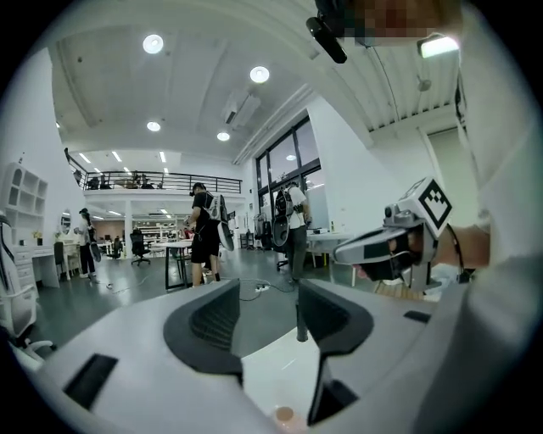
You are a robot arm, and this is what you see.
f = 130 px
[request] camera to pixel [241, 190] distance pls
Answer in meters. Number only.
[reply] 6.81
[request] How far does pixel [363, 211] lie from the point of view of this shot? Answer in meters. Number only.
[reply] 2.39
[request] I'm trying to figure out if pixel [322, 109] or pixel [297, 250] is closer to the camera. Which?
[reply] pixel [297, 250]
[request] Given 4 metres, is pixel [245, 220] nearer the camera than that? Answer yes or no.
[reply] No
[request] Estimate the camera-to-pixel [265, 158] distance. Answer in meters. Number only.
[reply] 5.81
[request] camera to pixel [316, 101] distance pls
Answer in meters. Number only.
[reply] 3.02
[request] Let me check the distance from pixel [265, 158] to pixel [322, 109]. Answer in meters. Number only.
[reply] 3.41
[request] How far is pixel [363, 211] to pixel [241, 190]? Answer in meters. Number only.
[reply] 5.85
